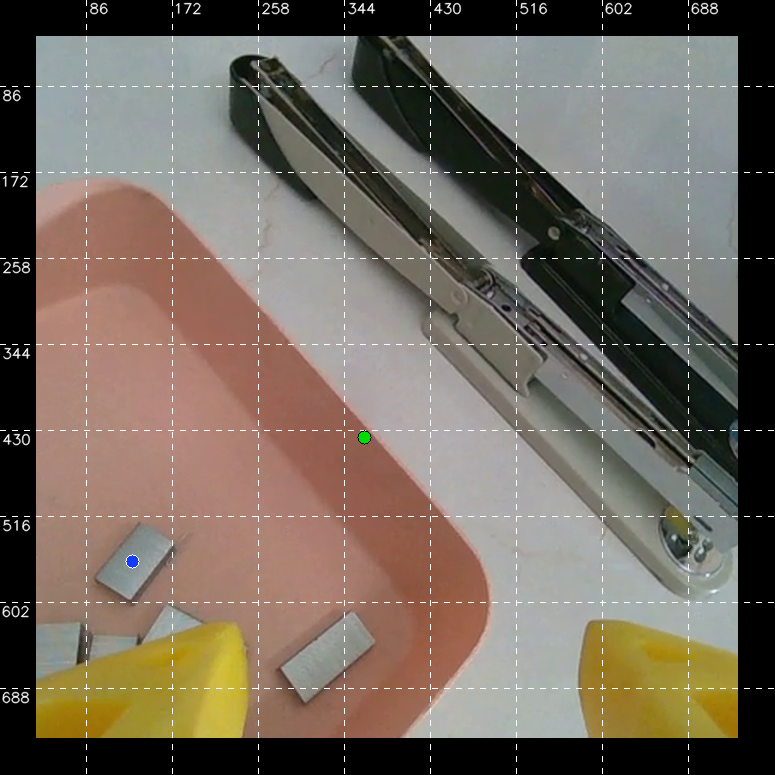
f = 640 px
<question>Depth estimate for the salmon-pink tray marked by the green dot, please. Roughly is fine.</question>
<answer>0.18 metres.</answer>
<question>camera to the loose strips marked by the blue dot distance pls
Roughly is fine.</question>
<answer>Looks like 0.18 metres.</answer>
